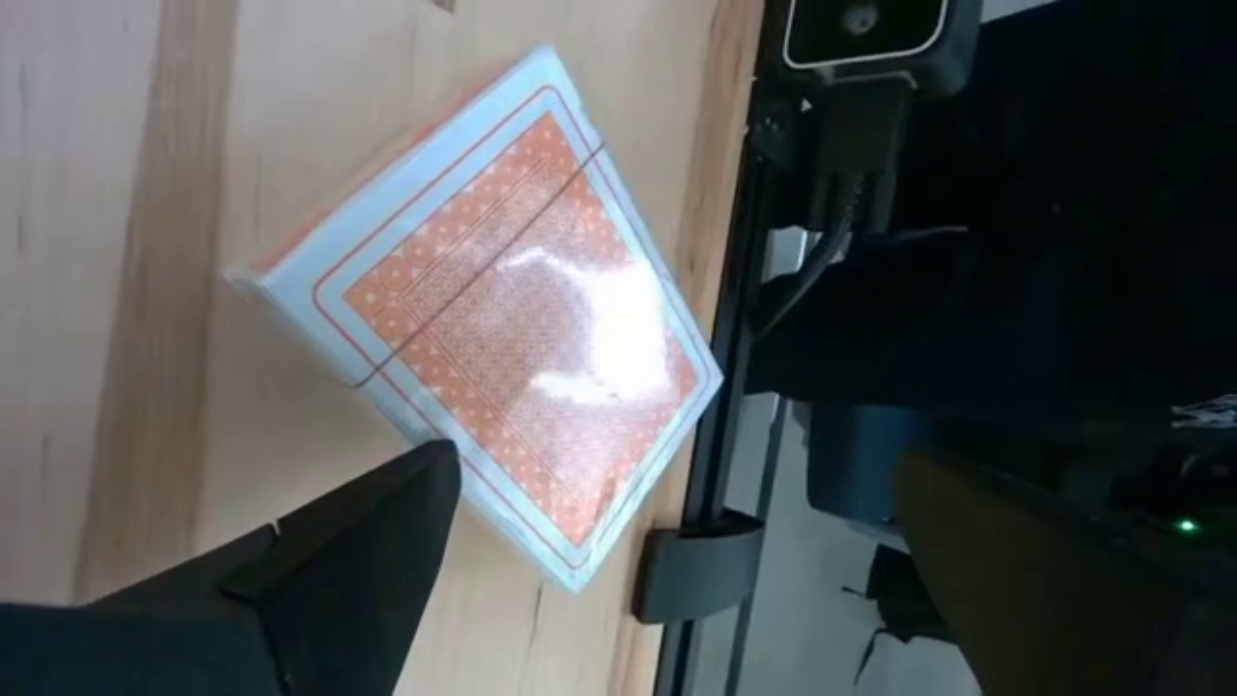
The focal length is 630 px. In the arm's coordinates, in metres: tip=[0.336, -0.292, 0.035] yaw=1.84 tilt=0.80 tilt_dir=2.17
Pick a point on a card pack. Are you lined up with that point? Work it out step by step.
Card pack: pixel (491, 318)
Where the gripper would land if lowered vertically: (552, 429)
Offset right in the image ~ -0.015 m
Offset up in the image ~ 0.025 m
Image right, in the arm's axes = (cos(yaw), sin(yaw)) = (cos(1.84), sin(1.84)) = (-0.266, 0.964)
Image up, in the arm's axes = (-sin(yaw), cos(yaw)) = (-0.964, -0.266)
Move = offset right * image right + offset up * image up = -0.015 * (-0.266, 0.964) + 0.025 * (-0.964, -0.266) = (-0.020, -0.021) m
Target = tip + move = (0.336, -0.292) + (-0.020, -0.021) = (0.316, -0.313) m
Distance to move = sqrt((-0.020)**2 + (-0.021)**2) = 0.029 m
Lined up (within 0.02 m)? 0.029 >= 0.02, so no
